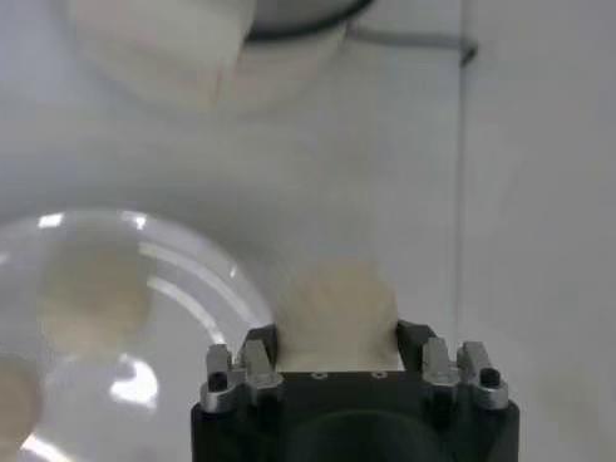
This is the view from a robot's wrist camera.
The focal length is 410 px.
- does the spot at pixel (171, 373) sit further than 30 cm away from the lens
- yes
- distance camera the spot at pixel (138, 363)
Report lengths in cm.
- 35.2 cm
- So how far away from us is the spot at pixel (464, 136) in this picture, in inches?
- 18.8 in
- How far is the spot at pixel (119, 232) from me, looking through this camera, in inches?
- 13.6 in
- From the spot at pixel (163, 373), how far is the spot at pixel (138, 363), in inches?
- 0.9 in
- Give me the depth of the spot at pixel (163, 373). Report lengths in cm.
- 35.7 cm
